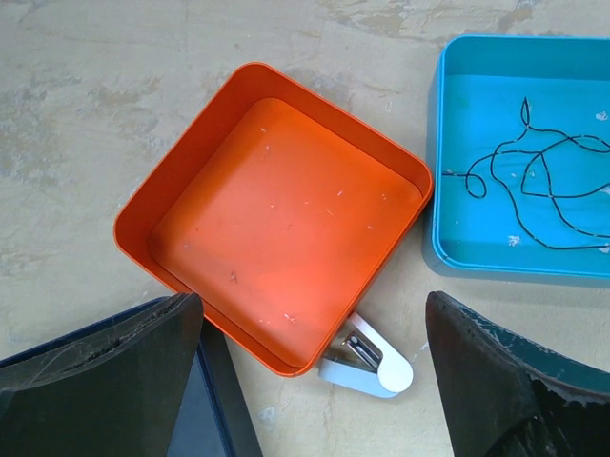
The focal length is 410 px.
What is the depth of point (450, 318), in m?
0.119
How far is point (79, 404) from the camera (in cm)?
7.6
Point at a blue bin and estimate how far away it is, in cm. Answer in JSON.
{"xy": [605, 89], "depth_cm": 35.8}
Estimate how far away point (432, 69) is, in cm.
37.7
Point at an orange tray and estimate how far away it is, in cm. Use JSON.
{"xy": [266, 219], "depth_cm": 35.7}
